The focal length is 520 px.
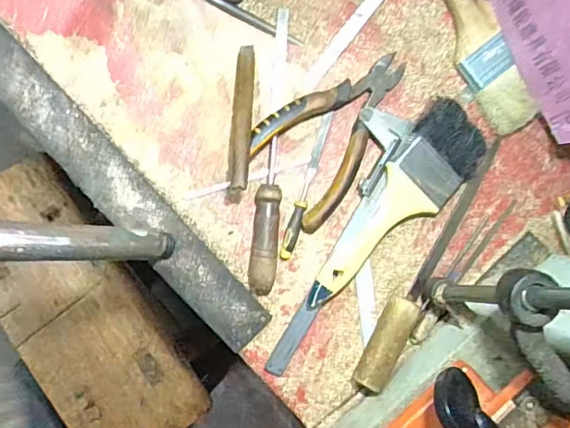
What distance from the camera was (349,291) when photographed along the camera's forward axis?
16.85 inches

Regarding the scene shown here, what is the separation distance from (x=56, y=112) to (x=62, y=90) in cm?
1.8

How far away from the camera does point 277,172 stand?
0.423 m

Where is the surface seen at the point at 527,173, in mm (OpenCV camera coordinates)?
(209, -35, 447)

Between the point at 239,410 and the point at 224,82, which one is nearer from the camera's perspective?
the point at 224,82

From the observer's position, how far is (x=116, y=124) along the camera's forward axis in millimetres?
409

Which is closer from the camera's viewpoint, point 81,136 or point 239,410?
point 81,136

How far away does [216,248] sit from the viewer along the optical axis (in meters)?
0.417

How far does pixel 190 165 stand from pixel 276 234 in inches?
3.48

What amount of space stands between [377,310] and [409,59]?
0.694ft

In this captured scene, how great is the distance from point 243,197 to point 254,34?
0.435 ft

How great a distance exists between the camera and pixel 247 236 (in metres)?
0.419

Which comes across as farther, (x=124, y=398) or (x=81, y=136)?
(x=124, y=398)

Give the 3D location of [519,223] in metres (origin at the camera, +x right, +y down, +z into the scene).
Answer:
(0.201, 0.008, 0.443)

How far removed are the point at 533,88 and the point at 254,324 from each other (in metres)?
0.295

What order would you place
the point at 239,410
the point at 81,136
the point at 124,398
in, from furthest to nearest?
the point at 239,410 → the point at 124,398 → the point at 81,136

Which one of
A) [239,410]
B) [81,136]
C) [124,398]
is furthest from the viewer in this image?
[239,410]

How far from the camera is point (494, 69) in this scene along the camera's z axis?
1.394 feet

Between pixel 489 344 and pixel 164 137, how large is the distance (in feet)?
0.975

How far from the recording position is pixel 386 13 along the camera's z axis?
433mm

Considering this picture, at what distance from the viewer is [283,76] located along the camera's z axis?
1.379 ft

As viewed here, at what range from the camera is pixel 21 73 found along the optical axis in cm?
39.4

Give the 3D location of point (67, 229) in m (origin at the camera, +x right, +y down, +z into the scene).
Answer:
(-0.135, 0.009, 0.322)
